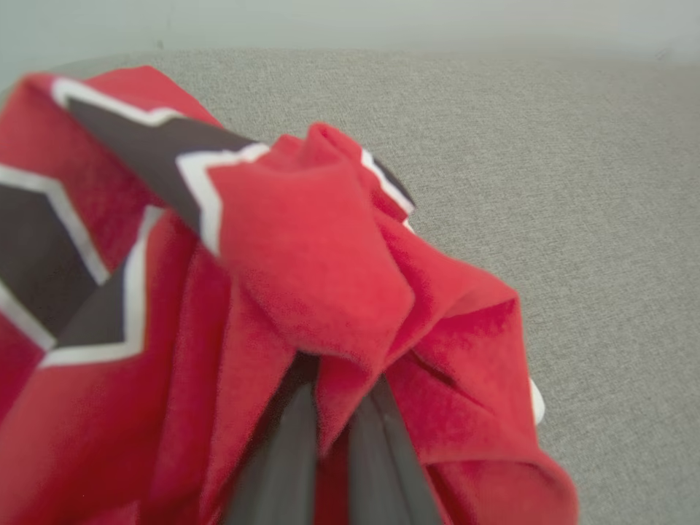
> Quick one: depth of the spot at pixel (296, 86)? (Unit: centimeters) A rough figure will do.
It's about 21 cm away.
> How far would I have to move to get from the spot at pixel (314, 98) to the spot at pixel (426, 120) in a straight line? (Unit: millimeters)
66 mm or so.
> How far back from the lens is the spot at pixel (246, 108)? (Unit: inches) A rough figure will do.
Its depth is about 8 in.
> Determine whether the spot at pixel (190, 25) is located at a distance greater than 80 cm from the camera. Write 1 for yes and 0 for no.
0
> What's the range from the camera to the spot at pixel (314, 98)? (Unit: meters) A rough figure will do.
The camera is 0.21 m from the spot at pixel (314, 98).
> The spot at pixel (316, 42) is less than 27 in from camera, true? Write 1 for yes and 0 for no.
1
